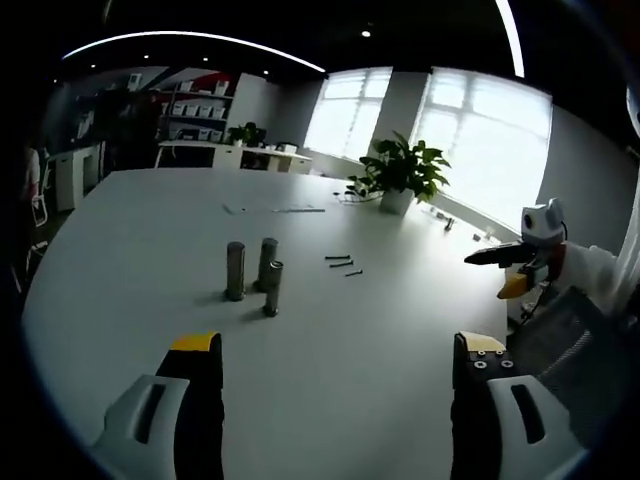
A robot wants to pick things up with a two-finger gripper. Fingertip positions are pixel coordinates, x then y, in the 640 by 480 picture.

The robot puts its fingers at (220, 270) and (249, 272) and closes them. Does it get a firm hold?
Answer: Yes

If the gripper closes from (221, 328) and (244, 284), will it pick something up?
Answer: No

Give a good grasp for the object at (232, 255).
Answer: [[217, 269], [253, 271]]

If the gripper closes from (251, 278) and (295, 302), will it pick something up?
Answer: Yes

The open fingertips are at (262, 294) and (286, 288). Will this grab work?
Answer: Yes

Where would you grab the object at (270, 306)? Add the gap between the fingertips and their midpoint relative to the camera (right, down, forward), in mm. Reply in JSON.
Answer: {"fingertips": [[247, 280], [299, 297]], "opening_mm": 58, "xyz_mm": [-62, 46, 207]}

